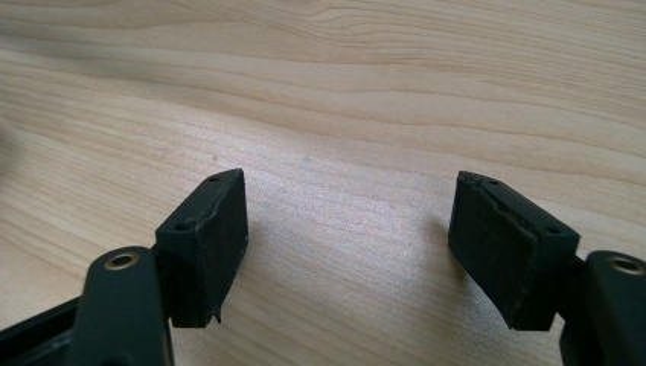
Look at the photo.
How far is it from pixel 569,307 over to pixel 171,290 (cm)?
About 7.8 cm
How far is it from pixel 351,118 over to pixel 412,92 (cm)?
About 2.9 cm
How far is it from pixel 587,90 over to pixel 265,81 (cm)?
About 13.5 cm
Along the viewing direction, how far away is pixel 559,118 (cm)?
About 13.0 cm
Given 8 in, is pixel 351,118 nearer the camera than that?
Yep
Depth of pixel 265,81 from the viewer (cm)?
About 13.8 cm
